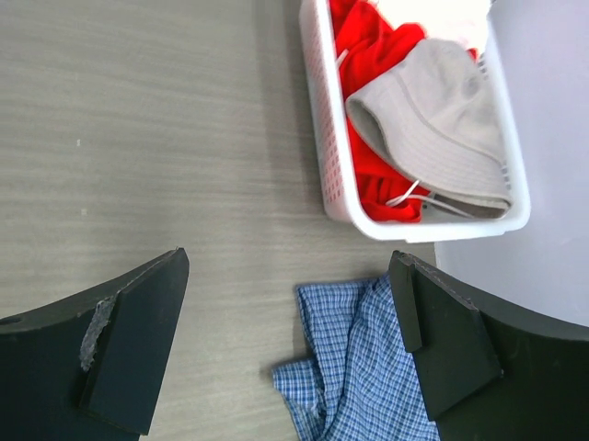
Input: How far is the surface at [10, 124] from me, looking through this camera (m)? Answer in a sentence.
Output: Seen from the camera, the surface at [10, 124] lies at a depth of 0.303 meters.
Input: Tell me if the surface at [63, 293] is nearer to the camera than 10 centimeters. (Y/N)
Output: N
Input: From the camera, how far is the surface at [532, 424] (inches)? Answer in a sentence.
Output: Measured from the camera, the surface at [532, 424] is 2.7 inches away.
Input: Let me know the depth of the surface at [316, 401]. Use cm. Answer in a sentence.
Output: From the viewpoint of this photo, the surface at [316, 401] is 33.4 centimeters away.
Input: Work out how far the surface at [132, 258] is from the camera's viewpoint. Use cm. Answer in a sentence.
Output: The z-distance from the camera to the surface at [132, 258] is 32.4 centimeters.
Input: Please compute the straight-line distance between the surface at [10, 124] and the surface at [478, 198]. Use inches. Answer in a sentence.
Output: A string stretched from the surface at [10, 124] to the surface at [478, 198] would measure 17.1 inches.
